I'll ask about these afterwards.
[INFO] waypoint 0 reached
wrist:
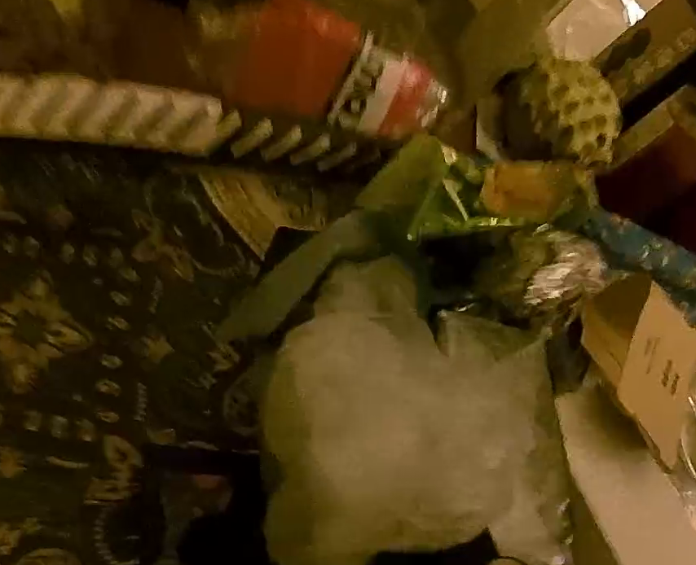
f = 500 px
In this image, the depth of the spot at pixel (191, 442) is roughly 5.4 in.
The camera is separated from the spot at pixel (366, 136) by 6.6 in.
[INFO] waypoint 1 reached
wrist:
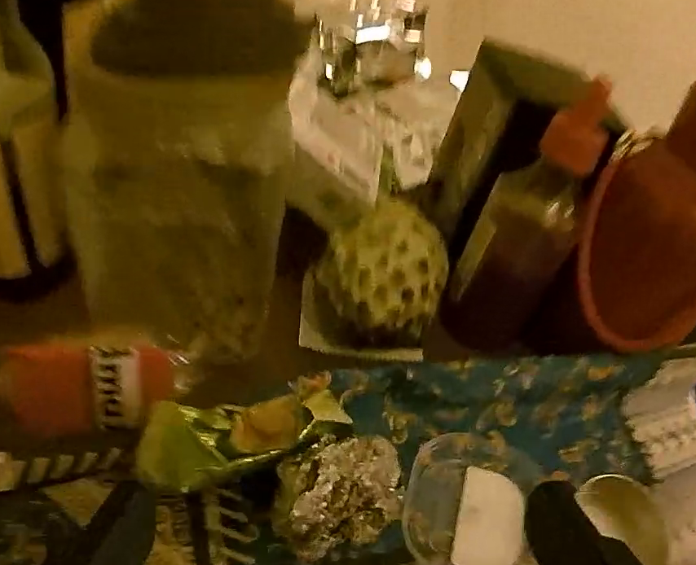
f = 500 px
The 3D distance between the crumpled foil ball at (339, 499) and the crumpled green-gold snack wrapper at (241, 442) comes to 1.7 in.
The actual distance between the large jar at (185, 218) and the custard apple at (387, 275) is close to 4.1 in.
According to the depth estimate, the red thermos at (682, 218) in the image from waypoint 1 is 8.2 in from the camera.
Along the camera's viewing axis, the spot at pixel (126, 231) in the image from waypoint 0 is 6.2 in out.
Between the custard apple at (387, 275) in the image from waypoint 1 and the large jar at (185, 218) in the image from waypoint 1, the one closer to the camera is the large jar.
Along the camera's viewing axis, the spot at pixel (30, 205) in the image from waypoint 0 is 5.7 in out.
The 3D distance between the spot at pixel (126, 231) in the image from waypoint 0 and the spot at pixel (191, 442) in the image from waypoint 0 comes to 2.9 in.
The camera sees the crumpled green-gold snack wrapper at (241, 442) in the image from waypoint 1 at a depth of 7.0 in.
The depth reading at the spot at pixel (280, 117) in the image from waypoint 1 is 6.9 in.
